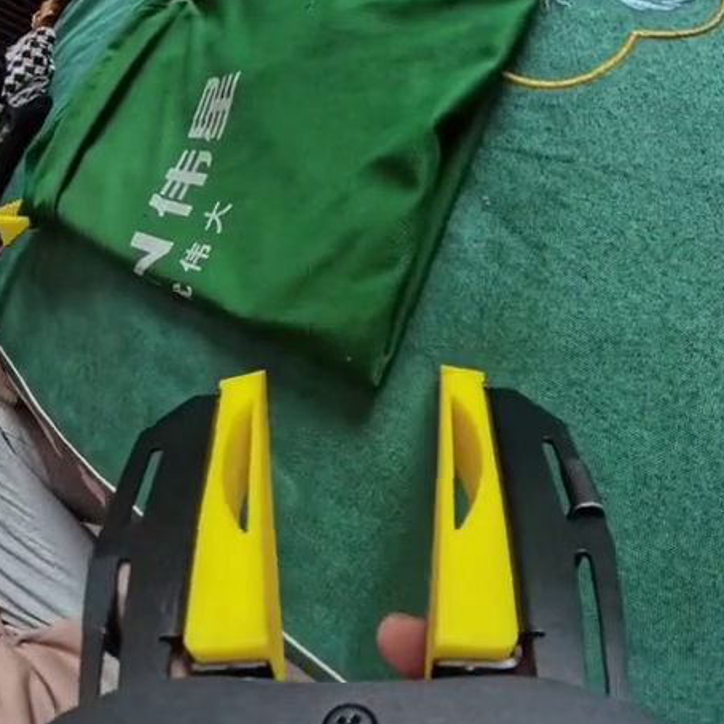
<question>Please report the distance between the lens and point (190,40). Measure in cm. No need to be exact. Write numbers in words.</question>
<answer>Thirty-four centimetres.</answer>
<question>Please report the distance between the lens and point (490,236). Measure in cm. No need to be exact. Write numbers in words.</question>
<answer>Twenty-three centimetres.</answer>
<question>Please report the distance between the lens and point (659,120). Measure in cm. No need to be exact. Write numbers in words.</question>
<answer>Eighteen centimetres.</answer>
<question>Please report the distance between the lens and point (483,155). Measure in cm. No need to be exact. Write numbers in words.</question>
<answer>Twenty-three centimetres.</answer>
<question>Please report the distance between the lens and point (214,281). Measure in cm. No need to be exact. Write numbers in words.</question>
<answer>Twenty-eight centimetres.</answer>
